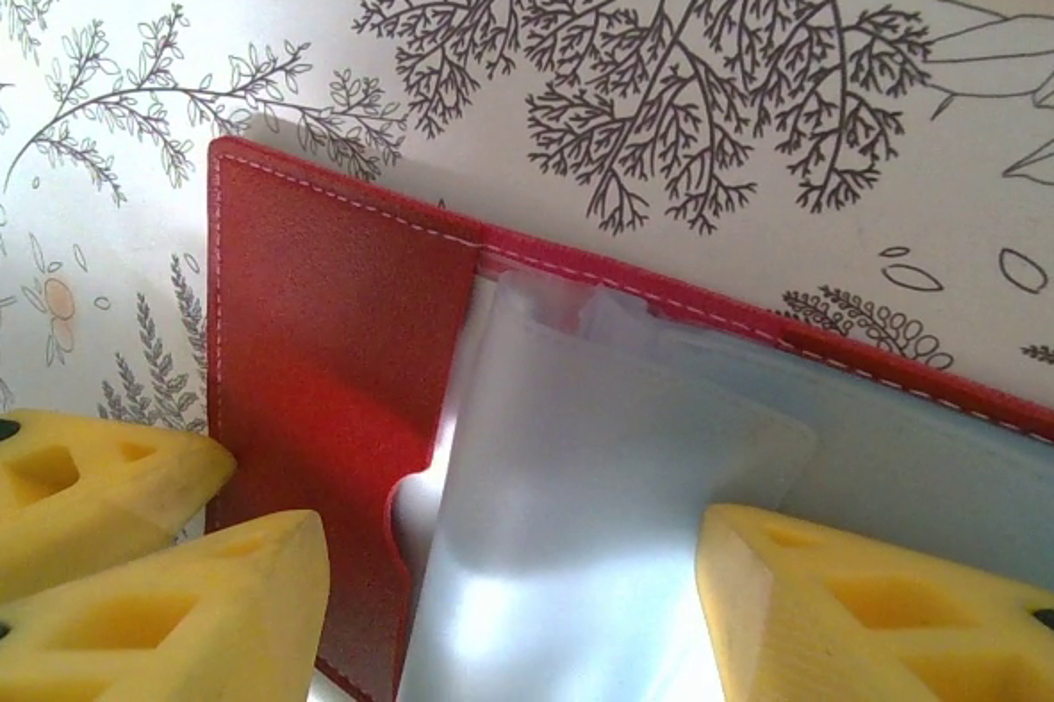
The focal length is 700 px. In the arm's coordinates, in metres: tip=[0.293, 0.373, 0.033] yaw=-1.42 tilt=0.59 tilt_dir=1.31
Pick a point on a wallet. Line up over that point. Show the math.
Wallet: pixel (625, 398)
Where the gripper would land: (544, 508)
Gap right in the picture ~ 0.011 m
Gap up in the picture ~ 0.019 m
Picture right, in the arm's axes = (cos(yaw), sin(yaw)) = (cos(-1.42), sin(-1.42)) = (0.150, -0.989)
Picture up, in the arm's axes = (-sin(yaw), cos(yaw)) = (0.989, 0.150)
Move = gap right * picture right + gap up * picture up = 0.011 * (0.150, -0.989) + 0.019 * (0.989, 0.150) = (0.020, -0.008) m
Goal = tip + move = (0.293, 0.373) + (0.020, -0.008) = (0.313, 0.365) m
Distance to move = sqrt(0.020**2 + (-0.008)**2) = 0.022 m
Lined up before moving (within 0.02 m)? 0.022 >= 0.02, so no
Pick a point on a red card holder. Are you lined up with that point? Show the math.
Red card holder: pixel (343, 278)
Where the gripper would land: (544, 508)
Gap right in the picture ~ -0.038 m
Gap up in the picture ~ 0.030 m
Picture right, in the arm's axes = (cos(yaw), sin(yaw)) = (cos(-1.42), sin(-1.42)) = (0.150, -0.989)
Picture up, in the arm's axes = (-sin(yaw), cos(yaw)) = (0.989, 0.150)
Move = gap right * picture right + gap up * picture up = -0.038 * (0.150, -0.989) + 0.030 * (0.989, 0.150) = (0.024, 0.042) m
Goal = tip + move = (0.293, 0.373) + (0.024, 0.042) = (0.317, 0.415) m
Distance to move = sqrt(0.024**2 + 0.042**2) = 0.048 m
Lined up (within 0.02 m)? 0.048 >= 0.02, so no
